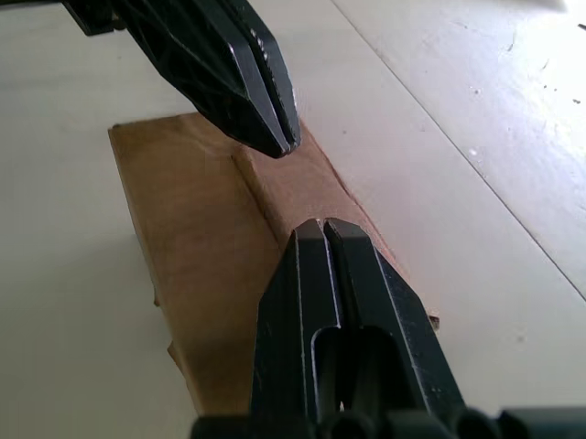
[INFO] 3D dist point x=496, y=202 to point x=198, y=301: 185 millimetres
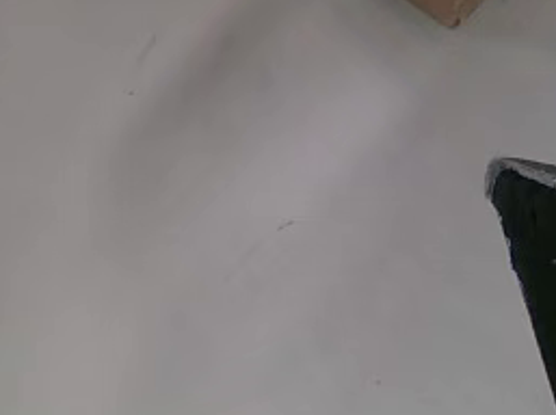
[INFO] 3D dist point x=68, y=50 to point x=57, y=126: 17 millimetres
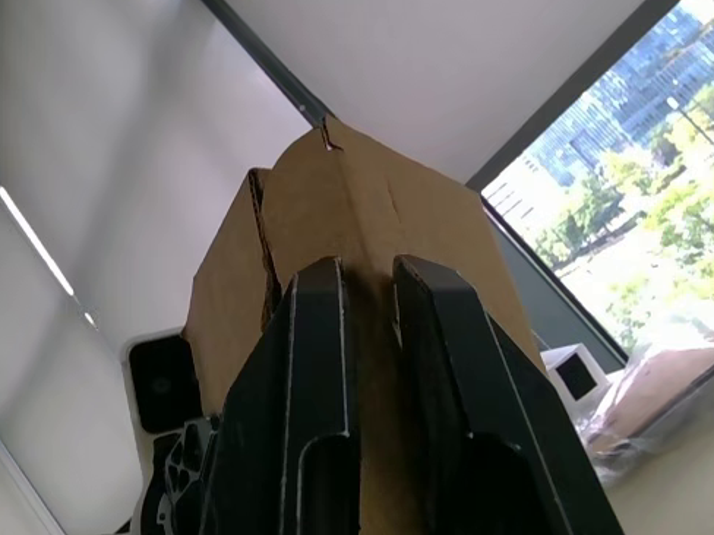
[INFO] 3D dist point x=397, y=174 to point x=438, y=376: 67 millimetres
